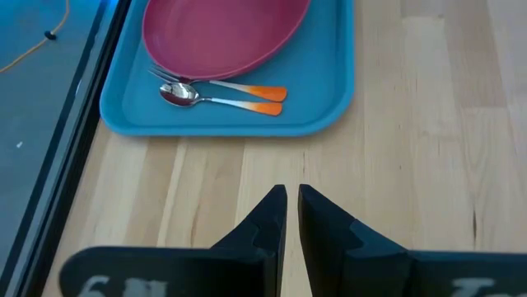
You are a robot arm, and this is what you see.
How distant is the fork @ 239,87 from the gripper fingertips?
approximately 27 cm
